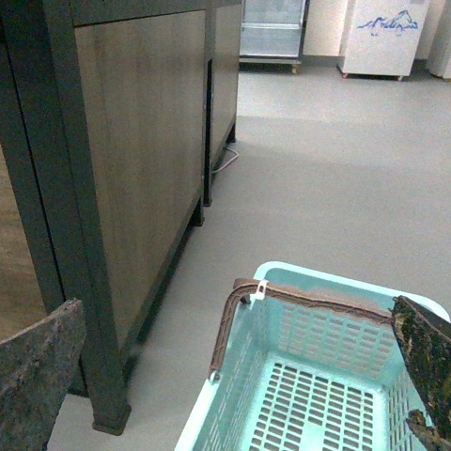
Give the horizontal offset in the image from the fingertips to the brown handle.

Approximately 5 centimetres to the right.

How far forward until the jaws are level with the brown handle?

28 centimetres ahead.

